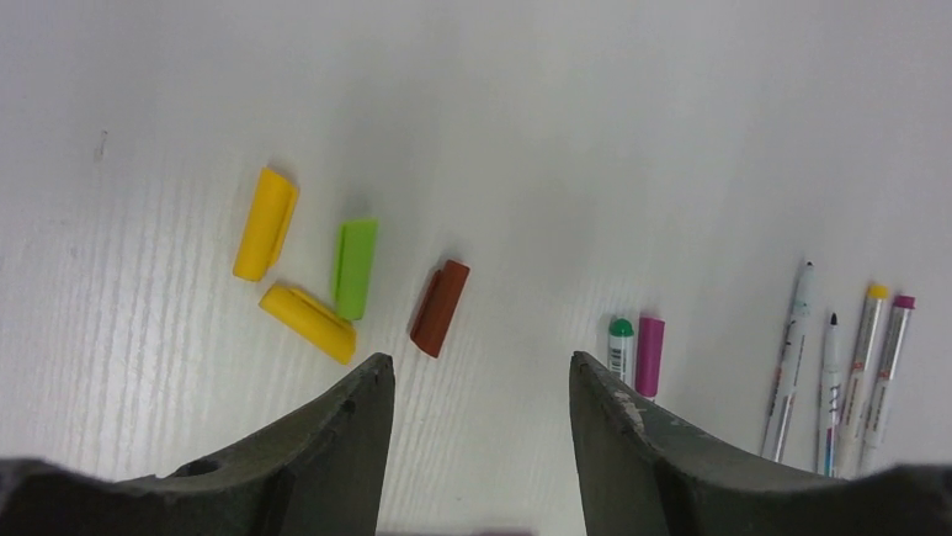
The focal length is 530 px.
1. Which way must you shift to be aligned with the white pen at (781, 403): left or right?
right
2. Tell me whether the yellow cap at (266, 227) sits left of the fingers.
Yes
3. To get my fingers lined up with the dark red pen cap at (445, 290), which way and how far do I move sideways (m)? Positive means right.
-0.016
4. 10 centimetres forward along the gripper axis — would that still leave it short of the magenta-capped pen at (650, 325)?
No
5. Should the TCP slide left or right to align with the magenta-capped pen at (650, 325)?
right
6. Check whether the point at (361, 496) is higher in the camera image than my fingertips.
No
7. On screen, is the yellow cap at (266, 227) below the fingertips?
No
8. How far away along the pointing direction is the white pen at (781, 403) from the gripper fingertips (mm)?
69
